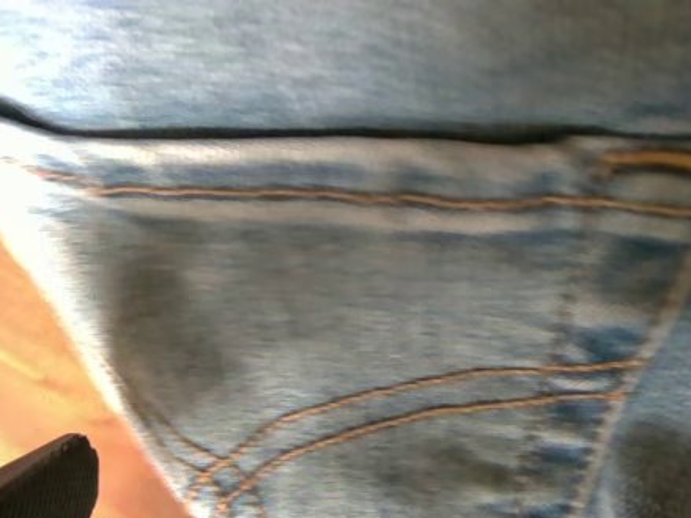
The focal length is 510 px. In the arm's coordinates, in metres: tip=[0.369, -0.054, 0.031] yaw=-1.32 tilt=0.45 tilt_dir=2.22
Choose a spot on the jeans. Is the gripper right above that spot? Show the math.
Jeans: pixel (422, 236)
Spot straight below the gripper: (400, 344)
Error right in the image ≈ 0.002 m
Error up in the image ≈ 0.028 m
Image right, in the arm's axes = (cos(yaw), sin(yaw)) = (cos(-1.32), sin(-1.32)) = (0.248, -0.969)
Image up, in the arm's axes = (-sin(yaw), cos(yaw)) = (0.969, 0.248)
Move = error right × image right + error up × image up = 0.002 × (0.248, -0.969) + 0.028 × (0.969, 0.248) = (0.028, 0.005) m
Target = tip + move = (0.369, -0.054) + (0.028, 0.005) = (0.397, -0.049) m
Length of the move = √(0.028² + 0.005²) = 0.028 m
Lined up (within 0.02 m)? 0.028 ≥ 0.02, so no
